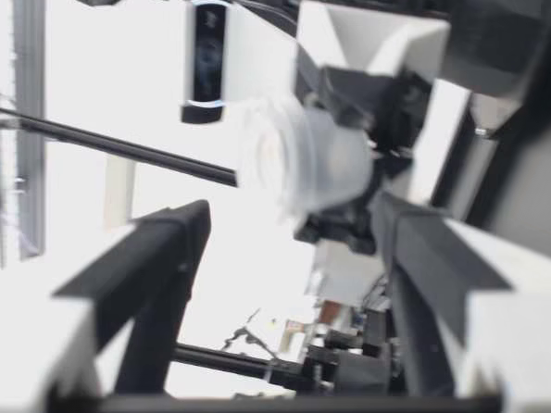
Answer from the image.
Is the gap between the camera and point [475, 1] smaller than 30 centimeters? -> nope
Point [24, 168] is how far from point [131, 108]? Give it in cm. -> 121
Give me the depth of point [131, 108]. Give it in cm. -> 336
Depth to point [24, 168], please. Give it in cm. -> 408
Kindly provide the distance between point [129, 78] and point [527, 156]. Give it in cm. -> 297
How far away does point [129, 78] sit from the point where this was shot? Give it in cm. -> 326
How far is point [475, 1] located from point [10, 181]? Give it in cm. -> 411
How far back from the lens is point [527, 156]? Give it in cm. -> 56
